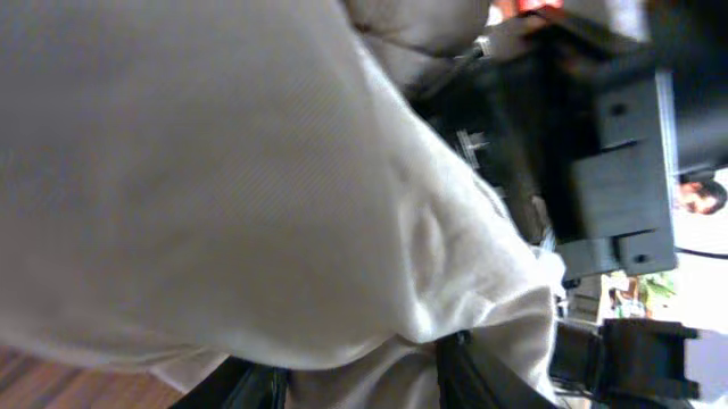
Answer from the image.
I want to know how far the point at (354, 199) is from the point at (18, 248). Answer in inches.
Around 3.1 in.
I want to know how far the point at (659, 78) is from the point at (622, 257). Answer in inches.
Around 2.0 in.
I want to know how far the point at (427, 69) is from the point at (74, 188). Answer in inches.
Around 4.2 in.
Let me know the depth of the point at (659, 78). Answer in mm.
Around 81 mm.
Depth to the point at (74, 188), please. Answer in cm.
Around 8.0 cm.
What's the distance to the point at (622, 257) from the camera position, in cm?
Around 10.6 cm.
